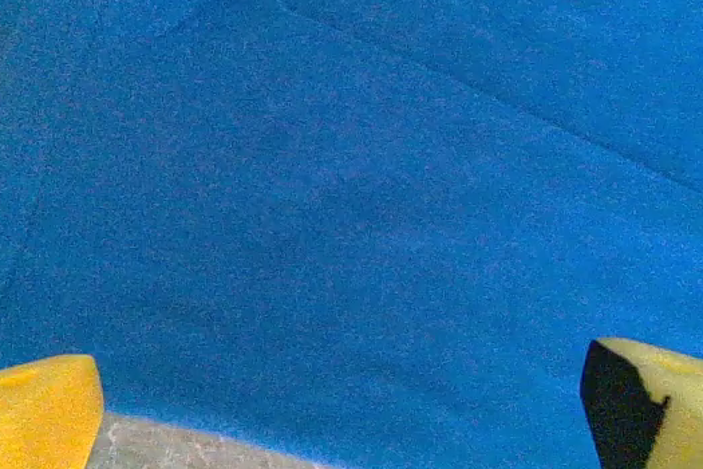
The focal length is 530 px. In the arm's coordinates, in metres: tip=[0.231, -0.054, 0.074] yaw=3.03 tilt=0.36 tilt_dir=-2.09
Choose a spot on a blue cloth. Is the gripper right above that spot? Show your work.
Blue cloth: pixel (346, 134)
Where the gripper would land: (310, 268)
Offset right in the picture: about 0.011 m
Offset up in the picture: about 0.038 m
Picture right, in the arm's axes = (cos(yaw), sin(yaw)) = (cos(3.03), sin(3.03)) = (-0.994, 0.111)
Picture up, in the arm's axes = (-sin(yaw), cos(yaw)) = (-0.111, -0.994)
Move = offset right * picture right + offset up * picture up = 0.011 * (-0.994, 0.111) + 0.038 * (-0.111, -0.994) = (-0.015, -0.037) m
New position = tip + move = (0.231, -0.054) + (-0.015, -0.037) = (0.216, -0.091) m
Distance to move = sqrt((-0.015)^2 + (-0.037)^2) = 0.040 m
Lined up (within 0.02 m)? 0.040 >= 0.02, so no
